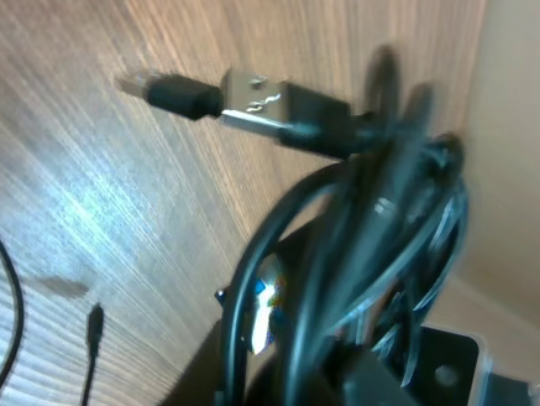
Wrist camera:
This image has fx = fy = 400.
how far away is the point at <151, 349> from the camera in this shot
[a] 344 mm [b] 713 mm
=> [a]
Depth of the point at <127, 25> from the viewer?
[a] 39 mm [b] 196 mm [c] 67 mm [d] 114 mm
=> [b]
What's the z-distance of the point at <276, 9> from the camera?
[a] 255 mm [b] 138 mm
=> [a]
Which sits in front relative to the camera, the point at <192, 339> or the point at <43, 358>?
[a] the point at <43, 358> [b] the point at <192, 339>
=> [a]
